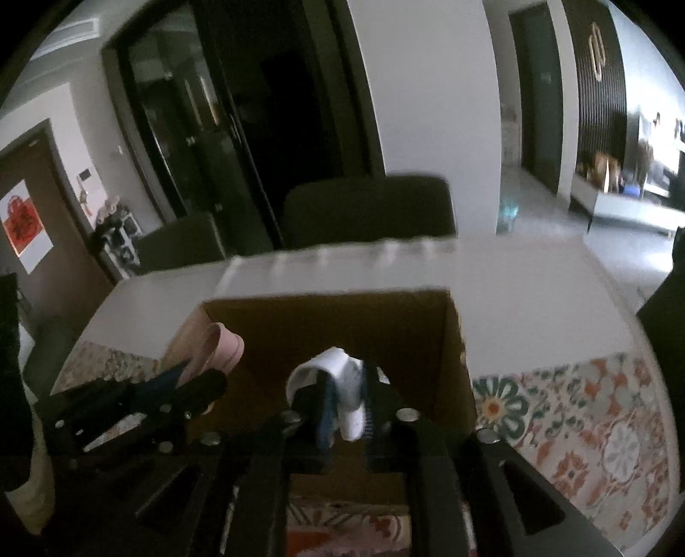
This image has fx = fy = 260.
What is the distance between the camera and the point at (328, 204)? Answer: 20.9 inches
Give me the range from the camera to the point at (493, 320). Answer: 12.8 inches
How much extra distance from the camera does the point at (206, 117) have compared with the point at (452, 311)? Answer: 37.5 inches
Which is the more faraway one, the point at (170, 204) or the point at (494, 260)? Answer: The point at (170, 204)
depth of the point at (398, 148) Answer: 42.5 inches
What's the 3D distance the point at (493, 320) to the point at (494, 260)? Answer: 5.4 inches
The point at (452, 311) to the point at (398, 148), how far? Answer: 45.5 inches
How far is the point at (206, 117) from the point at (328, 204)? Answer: 51.1 inches
